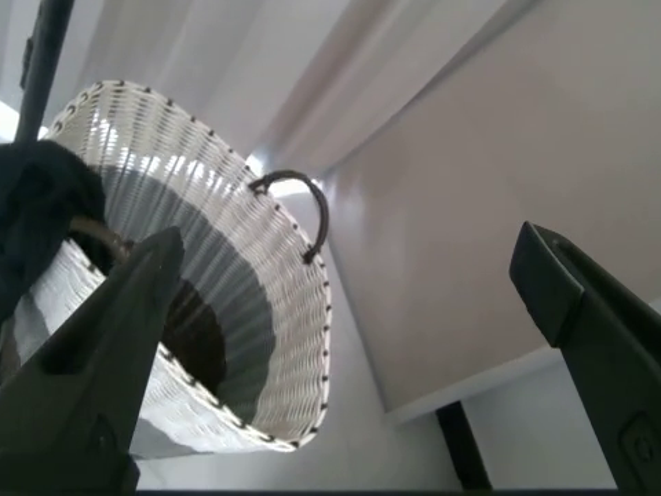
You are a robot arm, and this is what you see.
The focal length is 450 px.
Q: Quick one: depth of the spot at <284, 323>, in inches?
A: 27.1 inches from the camera.
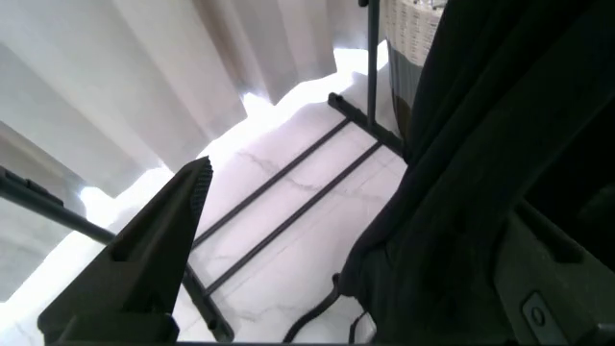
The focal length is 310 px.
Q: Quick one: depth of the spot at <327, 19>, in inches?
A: 40.3 inches from the camera.
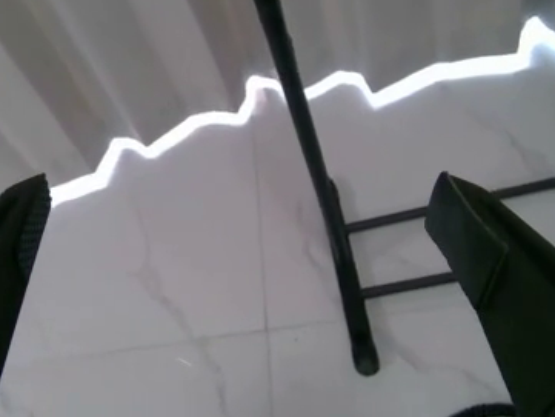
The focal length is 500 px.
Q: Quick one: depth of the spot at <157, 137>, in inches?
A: 47.7 inches from the camera.
